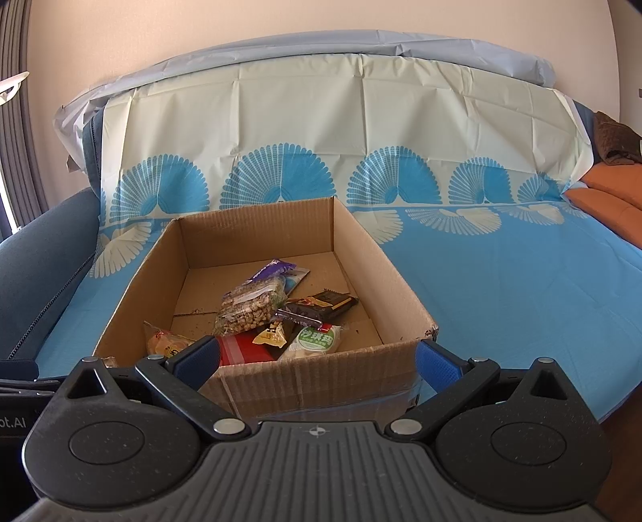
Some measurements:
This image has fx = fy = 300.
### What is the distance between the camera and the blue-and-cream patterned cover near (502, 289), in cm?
44.0 centimeters

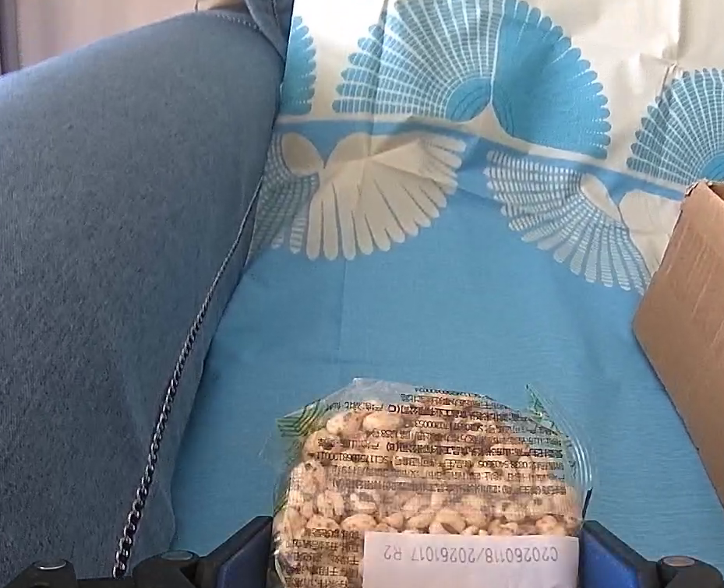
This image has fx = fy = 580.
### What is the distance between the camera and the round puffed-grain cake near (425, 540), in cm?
10.6 centimeters

